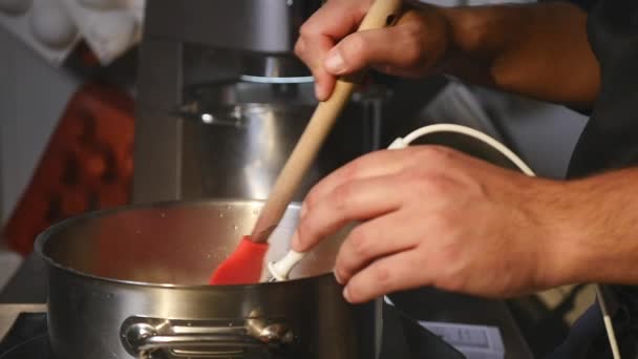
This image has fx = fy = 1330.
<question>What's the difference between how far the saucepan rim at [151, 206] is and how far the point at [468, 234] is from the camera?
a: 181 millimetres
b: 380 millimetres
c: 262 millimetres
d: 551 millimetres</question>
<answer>a</answer>
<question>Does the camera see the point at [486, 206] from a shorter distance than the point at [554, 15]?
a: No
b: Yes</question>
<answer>b</answer>
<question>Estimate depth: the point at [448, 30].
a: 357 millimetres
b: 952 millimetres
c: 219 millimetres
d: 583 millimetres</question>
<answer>b</answer>
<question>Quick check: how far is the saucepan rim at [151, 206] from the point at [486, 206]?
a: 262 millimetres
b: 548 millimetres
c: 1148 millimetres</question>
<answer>a</answer>
